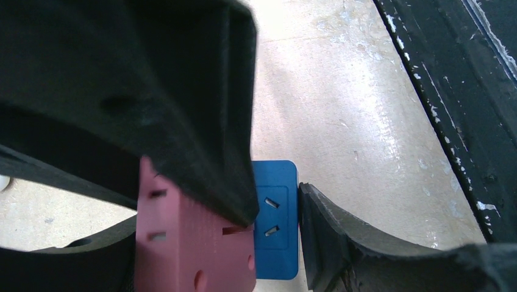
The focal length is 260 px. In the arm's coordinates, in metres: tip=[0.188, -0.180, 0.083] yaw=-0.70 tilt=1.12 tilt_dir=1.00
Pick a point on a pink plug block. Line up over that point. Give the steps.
Pink plug block: pixel (194, 249)
Where the gripper would land: (248, 191)
Gap right in the image ≈ 0.004 m
Gap up in the image ≈ -0.024 m
Image right, in the arm's axes = (cos(yaw), sin(yaw)) = (cos(-0.70), sin(-0.70)) = (0.765, -0.644)
Image up, in the arm's axes = (-sin(yaw), cos(yaw)) = (0.644, 0.765)
Move = gap right × image right + gap up × image up = 0.004 × (0.765, -0.644) + (-0.024) × (0.644, 0.765) = (-0.012, -0.021) m
Goal = tip + move = (0.188, -0.180) + (-0.012, -0.021) = (0.176, -0.201) m
Length of the move = √((-0.012)² + (-0.021)²) = 0.024 m
Lined up to begin with (within 0.02 m)? 0.024 ≥ 0.02, so no
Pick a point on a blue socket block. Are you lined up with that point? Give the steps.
Blue socket block: pixel (275, 173)
Where the gripper would land: (248, 191)
Gap right in the image ≈ 0.018 m
Gap up in the image ≈ 0.008 m
Image right, in the arm's axes = (cos(yaw), sin(yaw)) = (cos(-0.70), sin(-0.70)) = (0.765, -0.644)
Image up, in the arm's axes = (-sin(yaw), cos(yaw)) = (0.644, 0.765)
Move = gap right × image right + gap up × image up = 0.018 × (0.765, -0.644) + 0.008 × (0.644, 0.765) = (0.019, -0.005) m
Goal = tip + move = (0.188, -0.180) + (0.019, -0.005) = (0.207, -0.185) m
Length of the move = √(0.019² + (-0.005)²) = 0.01965 m
Lined up (within 0.02 m)? 0.01965 < 0.02, so yes
